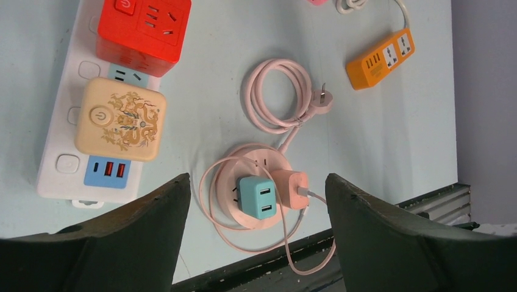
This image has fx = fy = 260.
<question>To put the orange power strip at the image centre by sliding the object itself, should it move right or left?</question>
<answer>left</answer>
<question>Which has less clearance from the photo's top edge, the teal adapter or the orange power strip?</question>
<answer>the orange power strip</answer>
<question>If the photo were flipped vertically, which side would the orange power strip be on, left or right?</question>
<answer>right</answer>
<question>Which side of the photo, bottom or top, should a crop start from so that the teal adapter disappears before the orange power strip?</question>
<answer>bottom</answer>
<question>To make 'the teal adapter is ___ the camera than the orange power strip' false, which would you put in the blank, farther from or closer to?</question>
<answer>farther from</answer>
